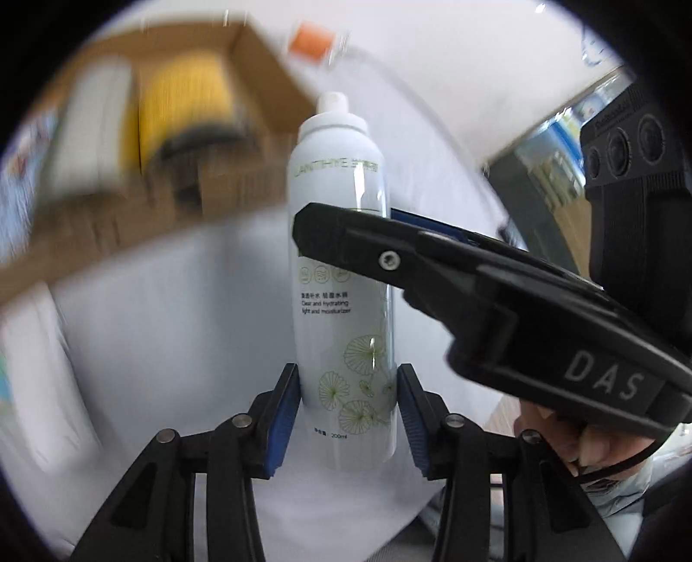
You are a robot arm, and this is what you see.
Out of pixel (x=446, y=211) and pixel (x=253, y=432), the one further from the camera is pixel (x=446, y=211).
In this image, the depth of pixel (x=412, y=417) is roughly 8.5 cm.
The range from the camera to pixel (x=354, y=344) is 9.5 cm.
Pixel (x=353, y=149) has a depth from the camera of 8.9 cm.
